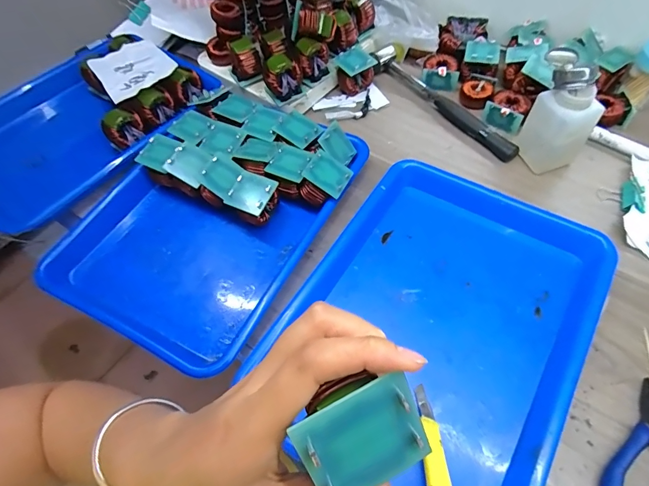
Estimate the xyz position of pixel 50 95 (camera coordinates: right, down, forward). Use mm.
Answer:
(-421, -225, 612)

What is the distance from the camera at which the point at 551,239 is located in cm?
37.6

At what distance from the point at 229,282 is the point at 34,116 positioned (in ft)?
1.46

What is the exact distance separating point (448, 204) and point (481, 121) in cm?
16.3

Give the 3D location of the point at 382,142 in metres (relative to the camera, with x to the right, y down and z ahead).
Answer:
(0.079, -0.134, 0.508)

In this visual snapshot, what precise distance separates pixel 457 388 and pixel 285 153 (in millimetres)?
313

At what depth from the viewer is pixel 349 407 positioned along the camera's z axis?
129 millimetres

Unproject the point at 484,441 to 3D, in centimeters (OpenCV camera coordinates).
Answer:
(13.6, 16.8, 29.8)

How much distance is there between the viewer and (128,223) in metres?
0.46

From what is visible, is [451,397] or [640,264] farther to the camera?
[640,264]

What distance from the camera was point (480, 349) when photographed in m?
0.34

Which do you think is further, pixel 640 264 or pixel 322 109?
pixel 322 109

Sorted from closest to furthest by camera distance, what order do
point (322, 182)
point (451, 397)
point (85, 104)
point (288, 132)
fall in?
1. point (451, 397)
2. point (322, 182)
3. point (288, 132)
4. point (85, 104)

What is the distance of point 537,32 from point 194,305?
22.65 inches

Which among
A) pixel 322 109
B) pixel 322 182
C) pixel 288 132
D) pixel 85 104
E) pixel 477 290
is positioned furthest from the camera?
pixel 85 104

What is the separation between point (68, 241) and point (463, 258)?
435 millimetres

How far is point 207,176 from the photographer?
0.43 meters

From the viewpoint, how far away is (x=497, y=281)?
14.89 inches

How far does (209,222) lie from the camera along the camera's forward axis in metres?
0.46

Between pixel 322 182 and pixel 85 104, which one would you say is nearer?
pixel 322 182

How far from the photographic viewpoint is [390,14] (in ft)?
2.00

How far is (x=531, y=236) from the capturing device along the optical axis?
38.6cm

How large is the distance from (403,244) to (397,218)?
0.107 feet
